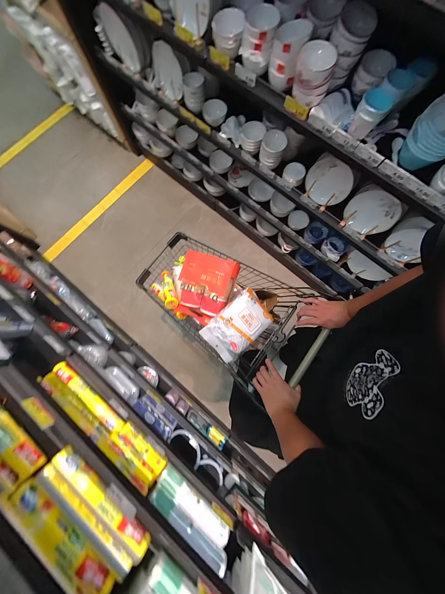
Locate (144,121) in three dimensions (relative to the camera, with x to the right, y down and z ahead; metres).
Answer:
(-0.579, -1.309, 1.418)

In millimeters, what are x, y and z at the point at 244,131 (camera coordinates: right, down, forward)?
(113, -863, 991)

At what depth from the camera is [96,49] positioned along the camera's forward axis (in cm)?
112.2

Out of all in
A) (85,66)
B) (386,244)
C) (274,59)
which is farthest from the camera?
(85,66)

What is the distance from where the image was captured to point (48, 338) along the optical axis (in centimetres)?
79.9

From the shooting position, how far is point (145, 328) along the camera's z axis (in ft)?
4.995

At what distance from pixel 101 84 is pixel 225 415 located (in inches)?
96.34

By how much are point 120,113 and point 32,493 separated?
2.136 meters

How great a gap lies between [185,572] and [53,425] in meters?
0.491

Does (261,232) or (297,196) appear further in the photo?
(261,232)

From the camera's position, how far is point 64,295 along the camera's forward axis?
1.285 metres

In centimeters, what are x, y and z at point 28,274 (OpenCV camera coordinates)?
(-117.8, -13.4, 115.5)

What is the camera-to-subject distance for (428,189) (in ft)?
2.071

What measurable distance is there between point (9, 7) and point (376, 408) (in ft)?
8.828

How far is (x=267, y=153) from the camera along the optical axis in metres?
0.911

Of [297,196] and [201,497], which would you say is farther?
[297,196]

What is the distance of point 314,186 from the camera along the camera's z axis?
901 millimetres

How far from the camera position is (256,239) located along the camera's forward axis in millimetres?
1576

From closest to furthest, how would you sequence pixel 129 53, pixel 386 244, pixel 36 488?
pixel 36 488, pixel 386 244, pixel 129 53

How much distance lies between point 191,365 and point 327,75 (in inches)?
65.51

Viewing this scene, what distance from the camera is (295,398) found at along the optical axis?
57.1cm

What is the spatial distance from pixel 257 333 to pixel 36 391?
0.725 metres

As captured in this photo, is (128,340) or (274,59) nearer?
(274,59)
